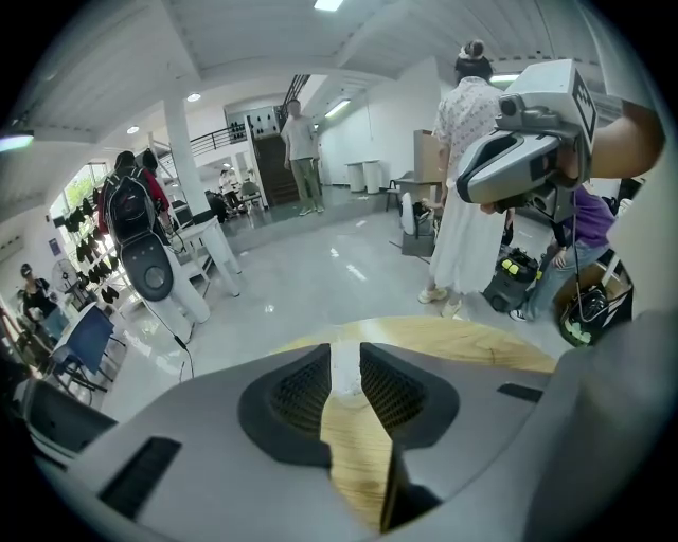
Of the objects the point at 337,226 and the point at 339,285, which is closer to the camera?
the point at 339,285

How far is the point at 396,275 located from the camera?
1.441m

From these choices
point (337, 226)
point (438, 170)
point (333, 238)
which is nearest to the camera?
point (438, 170)

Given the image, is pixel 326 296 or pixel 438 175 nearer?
pixel 326 296

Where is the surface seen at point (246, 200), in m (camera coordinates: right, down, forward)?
(-2.145, -1.506, 3.171)

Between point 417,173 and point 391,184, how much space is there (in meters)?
1.537

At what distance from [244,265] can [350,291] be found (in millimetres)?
1599

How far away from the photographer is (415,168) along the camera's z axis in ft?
5.316

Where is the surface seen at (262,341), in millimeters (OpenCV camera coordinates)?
(-573, 545, 1034)

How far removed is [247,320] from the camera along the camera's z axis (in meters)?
1.211

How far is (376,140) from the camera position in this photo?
305.2cm

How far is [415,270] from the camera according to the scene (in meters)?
1.461

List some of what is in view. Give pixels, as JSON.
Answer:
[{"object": "container", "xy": [344, 374]}]

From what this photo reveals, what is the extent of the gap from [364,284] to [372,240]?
87.7 centimetres

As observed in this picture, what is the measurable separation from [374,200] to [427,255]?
186.0 centimetres

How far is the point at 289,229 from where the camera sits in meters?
2.586

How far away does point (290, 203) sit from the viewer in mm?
3708

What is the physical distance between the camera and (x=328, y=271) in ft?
5.382
